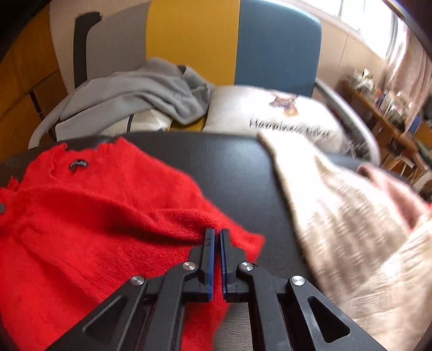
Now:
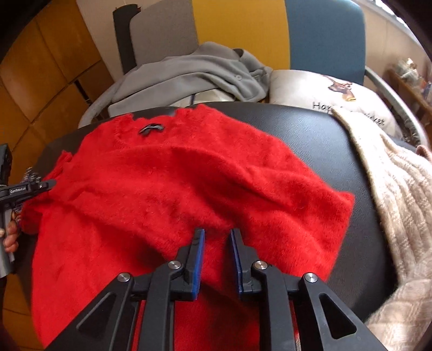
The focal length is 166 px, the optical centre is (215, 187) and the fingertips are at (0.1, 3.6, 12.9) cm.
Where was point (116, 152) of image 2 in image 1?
[48, 192]
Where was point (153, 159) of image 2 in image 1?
[73, 206]
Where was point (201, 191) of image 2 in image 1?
[115, 236]
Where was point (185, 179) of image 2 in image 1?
[98, 226]
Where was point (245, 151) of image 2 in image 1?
[151, 193]
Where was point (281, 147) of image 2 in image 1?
[187, 185]
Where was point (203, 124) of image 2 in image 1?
[118, 163]
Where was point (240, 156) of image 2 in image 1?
[146, 199]
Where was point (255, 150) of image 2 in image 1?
[160, 192]
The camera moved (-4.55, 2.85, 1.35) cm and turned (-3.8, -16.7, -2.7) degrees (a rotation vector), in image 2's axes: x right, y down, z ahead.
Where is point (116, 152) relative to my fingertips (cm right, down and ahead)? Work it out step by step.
In image 1: (48, 192)
Lens distortion: too large to triangulate
Depth by eye ~ 18.7 cm
Right of the camera ~ -13.0 cm
Down from the camera ~ -4.6 cm
Offset = (right, down, depth) - fingertips = (-13.0, -4.6, 18.7) - (0.1, 3.6, 12.9) = (-13.1, -8.2, 5.8) cm
Would the fingertips close on that exact spot? no
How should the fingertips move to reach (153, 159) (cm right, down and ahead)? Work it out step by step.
In image 1: (73, 206)
Lens distortion: too large to triangulate
Depth by eye ~ 16.3 cm
Right of the camera ~ -6.4 cm
Down from the camera ~ -2.9 cm
Offset = (right, down, depth) - fingertips = (-6.4, -2.9, 16.3) - (0.1, 3.6, 12.9) = (-6.5, -6.5, 3.4) cm
Would the fingertips close on that exact spot? no
